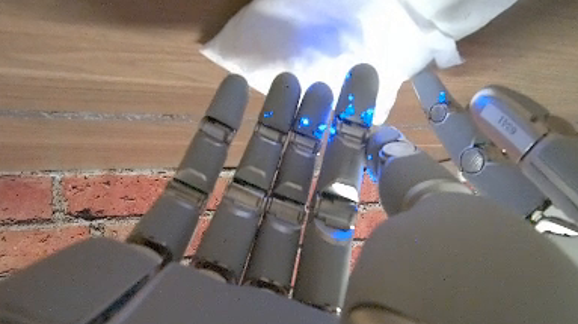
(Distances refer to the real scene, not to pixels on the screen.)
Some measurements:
The spot at pixel (92, 55) and the spot at pixel (445, 92) sit about 193 mm from each other.
The range from the camera to the spot at pixel (528, 64) is 255 mm.
Comparing the spot at pixel (494, 21) and the spot at pixel (153, 113), the smaller distance from the camera belongs to the spot at pixel (494, 21).
The picture puts the spot at pixel (0, 70) at a depth of 197 mm.
